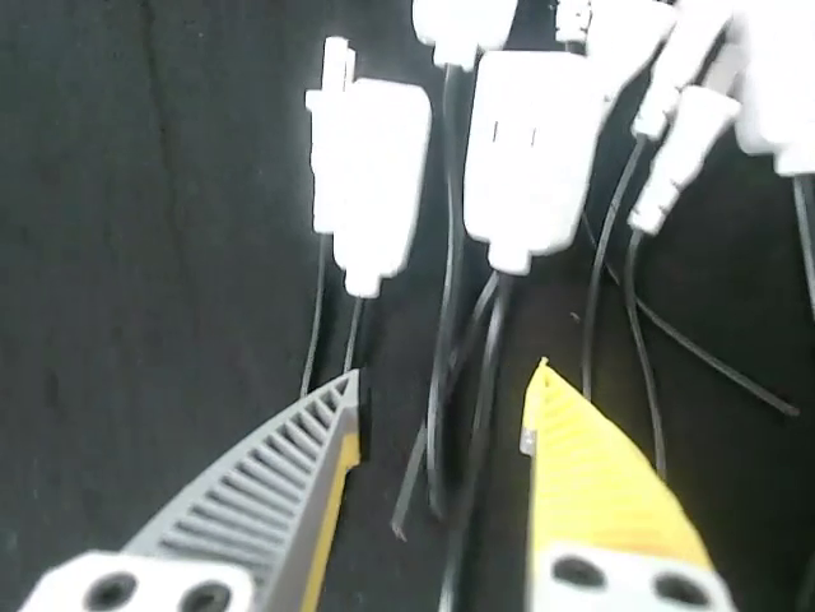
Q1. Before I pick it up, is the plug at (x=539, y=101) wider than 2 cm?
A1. yes

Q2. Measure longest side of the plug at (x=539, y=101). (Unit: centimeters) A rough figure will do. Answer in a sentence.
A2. At its longest, the plug at (x=539, y=101) measures roughly 6 cm.

